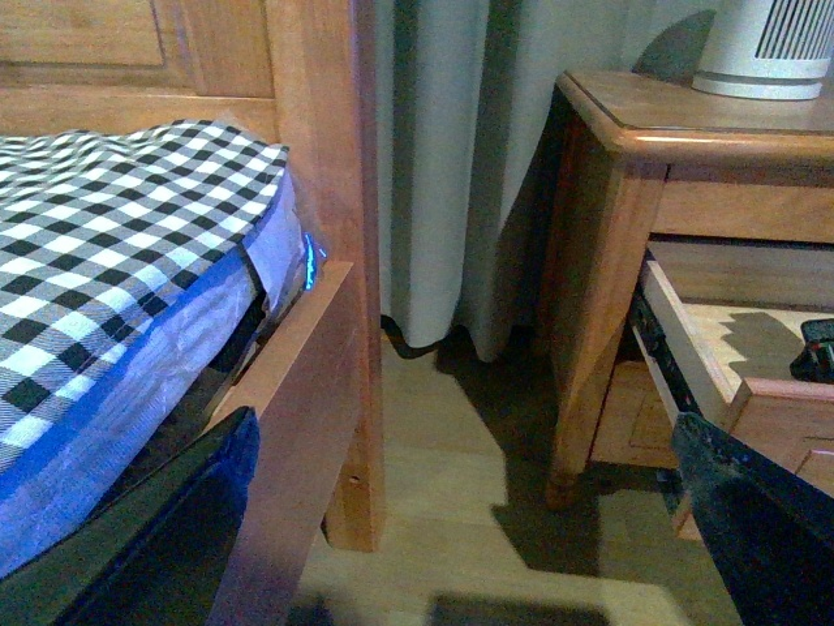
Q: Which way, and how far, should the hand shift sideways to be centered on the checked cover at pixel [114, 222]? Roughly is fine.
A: 15 cm to the left, more or less.
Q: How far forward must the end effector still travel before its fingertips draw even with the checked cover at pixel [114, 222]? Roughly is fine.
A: About 16 cm, forward only.
